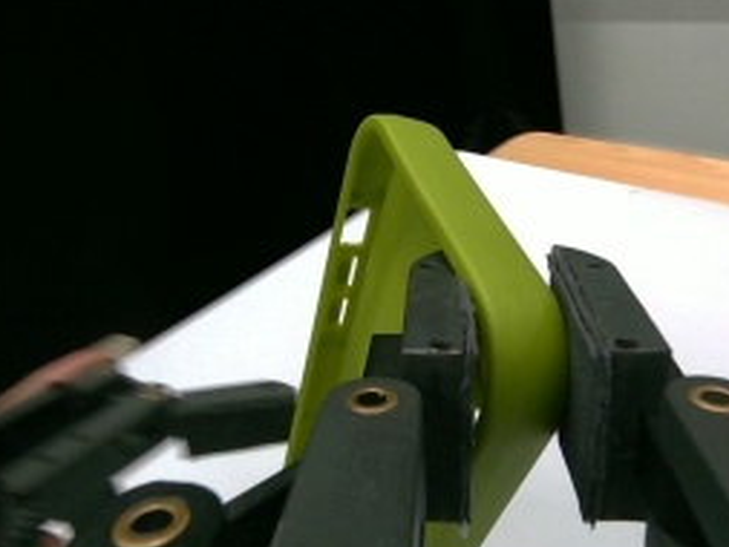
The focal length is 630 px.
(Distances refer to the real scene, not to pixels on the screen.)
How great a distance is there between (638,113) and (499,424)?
170.8cm

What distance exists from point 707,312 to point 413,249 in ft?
0.805

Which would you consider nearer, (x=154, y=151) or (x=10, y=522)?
(x=10, y=522)

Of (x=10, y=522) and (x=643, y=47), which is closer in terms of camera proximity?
(x=10, y=522)

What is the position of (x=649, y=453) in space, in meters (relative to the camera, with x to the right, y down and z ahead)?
(0.034, 0.022, 0.071)

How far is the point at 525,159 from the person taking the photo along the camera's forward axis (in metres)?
0.592

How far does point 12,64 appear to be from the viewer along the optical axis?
3.077 ft

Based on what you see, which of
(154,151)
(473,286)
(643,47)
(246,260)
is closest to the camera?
(473,286)

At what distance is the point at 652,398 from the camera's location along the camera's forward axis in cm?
7.1

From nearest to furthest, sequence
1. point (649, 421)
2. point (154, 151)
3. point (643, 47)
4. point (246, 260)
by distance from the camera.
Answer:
point (649, 421), point (154, 151), point (246, 260), point (643, 47)

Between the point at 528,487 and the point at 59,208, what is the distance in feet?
3.078

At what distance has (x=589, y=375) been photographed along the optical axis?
0.076 meters

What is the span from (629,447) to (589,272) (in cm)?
2.8

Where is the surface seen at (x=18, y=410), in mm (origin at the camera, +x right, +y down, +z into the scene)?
(-100, 40, 200)

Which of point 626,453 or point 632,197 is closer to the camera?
point 626,453

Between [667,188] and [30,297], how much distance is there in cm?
93.6

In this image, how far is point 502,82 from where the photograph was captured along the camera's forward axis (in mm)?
1497

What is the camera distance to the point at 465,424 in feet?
0.250

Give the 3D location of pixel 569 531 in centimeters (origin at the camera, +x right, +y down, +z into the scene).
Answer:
(8.5, 10.7, 25.1)

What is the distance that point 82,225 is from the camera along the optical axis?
41.42 inches

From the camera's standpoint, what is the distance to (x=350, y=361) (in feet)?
0.639

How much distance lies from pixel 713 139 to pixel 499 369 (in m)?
1.647

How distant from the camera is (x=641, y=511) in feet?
0.247
